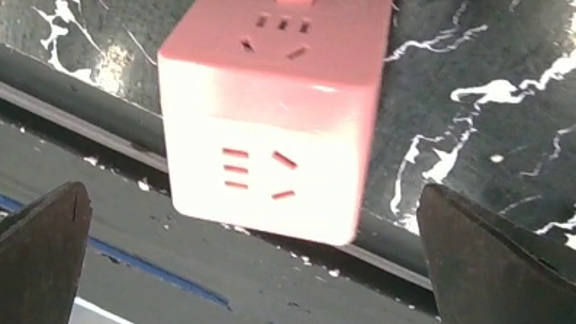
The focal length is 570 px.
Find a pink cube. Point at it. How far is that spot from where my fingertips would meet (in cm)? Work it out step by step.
Where the fingertips would meet: pixel (252, 195), depth ≈ 14.9 cm
Pink cube: pixel (272, 64), depth ≈ 14.6 cm
Forward = object depth - fingertip depth = 14.6 - 14.9 = -0.3 cm
Right of the fingertips ≈ 0.5 cm
Down from the fingertips ≈ -3.4 cm
Distance = sqrt(forward^2 + right^2 + down^2) = sqrt((-0.3)^2 + 0.5^2 + (-3.4)^2) = 3.4 cm
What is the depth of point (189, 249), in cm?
29.0
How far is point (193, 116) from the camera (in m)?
0.156
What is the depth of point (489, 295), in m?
0.102
